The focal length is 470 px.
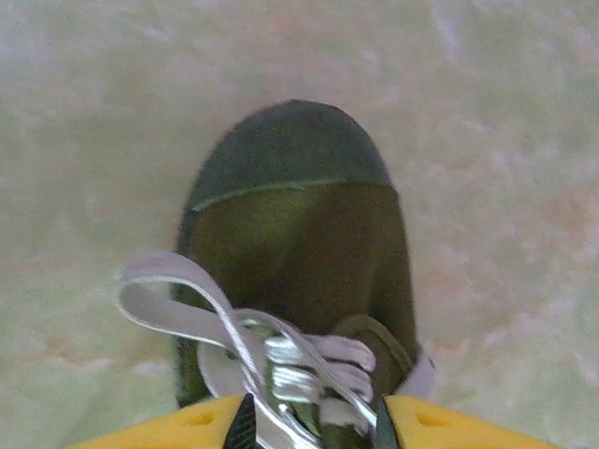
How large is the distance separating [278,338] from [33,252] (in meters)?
0.10

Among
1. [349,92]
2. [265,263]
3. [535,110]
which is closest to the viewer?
[265,263]

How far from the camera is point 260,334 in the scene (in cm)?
15.7

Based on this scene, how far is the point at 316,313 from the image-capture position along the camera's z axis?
6.59 inches

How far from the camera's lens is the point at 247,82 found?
22.6 centimetres

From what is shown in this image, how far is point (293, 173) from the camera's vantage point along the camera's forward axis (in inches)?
7.26

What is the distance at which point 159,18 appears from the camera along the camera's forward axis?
0.22 m

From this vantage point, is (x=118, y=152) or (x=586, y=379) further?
(x=586, y=379)

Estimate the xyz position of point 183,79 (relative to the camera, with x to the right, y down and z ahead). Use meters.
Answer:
(-0.053, -0.066, 0.216)

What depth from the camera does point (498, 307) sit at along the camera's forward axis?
0.25m

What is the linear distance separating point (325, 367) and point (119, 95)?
0.14 meters

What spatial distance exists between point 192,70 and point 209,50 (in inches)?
0.53

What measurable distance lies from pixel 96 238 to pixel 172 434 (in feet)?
0.46

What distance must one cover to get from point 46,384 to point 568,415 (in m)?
0.27

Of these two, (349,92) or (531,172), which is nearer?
(349,92)

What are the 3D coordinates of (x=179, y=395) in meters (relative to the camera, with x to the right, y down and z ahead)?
(-0.042, 0.060, 0.163)

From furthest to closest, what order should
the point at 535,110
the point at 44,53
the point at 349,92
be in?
1. the point at 535,110
2. the point at 349,92
3. the point at 44,53

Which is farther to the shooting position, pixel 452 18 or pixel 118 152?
pixel 452 18

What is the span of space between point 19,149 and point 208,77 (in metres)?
0.09

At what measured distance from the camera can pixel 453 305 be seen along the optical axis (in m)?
0.24

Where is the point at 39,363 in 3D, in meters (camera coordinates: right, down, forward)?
(-0.100, 0.053, 0.178)

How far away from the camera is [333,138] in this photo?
19.3 cm

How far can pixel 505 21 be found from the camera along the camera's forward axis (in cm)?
29.1
